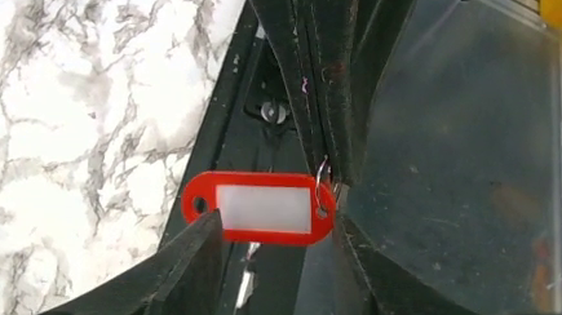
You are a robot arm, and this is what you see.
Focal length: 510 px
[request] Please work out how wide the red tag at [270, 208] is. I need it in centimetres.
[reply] 2.2cm
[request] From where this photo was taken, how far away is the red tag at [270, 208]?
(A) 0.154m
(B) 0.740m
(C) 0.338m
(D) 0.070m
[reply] A
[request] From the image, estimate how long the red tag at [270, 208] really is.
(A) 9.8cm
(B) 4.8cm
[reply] B
